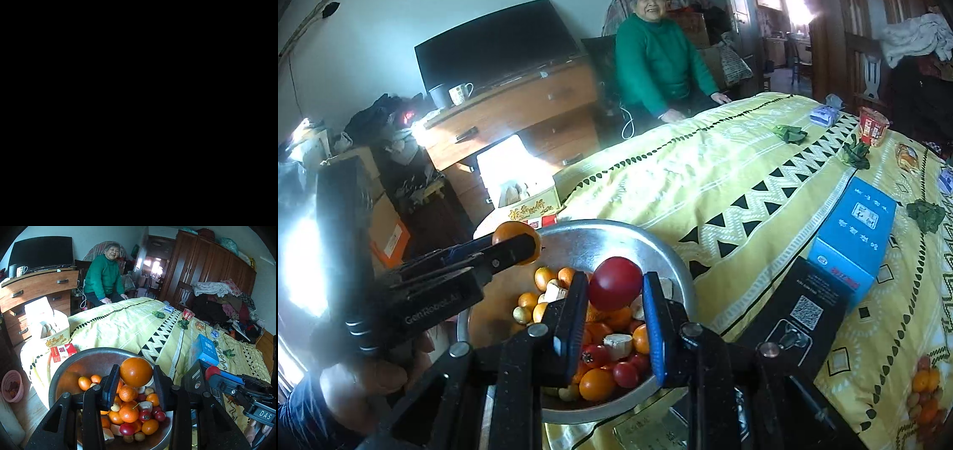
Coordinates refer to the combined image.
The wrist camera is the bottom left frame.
The green sweater at pixel x=103, y=275 lies at roughly 99.2 cm from the camera.
The large orange at pixel x=136, y=371 appears at a camera distance of 10.1 cm.
The Euclidean distance from the metal bowl at pixel x=56, y=380 to the yellow patterned cloth at pixel x=120, y=325 measures 44.8 cm.
Of the yellow patterned cloth at pixel x=120, y=325 and the metal bowl at pixel x=56, y=380, the one farther from the camera is the yellow patterned cloth.
Of the surface at x=209, y=308 and the surface at x=157, y=354, the camera is farther from the surface at x=209, y=308.
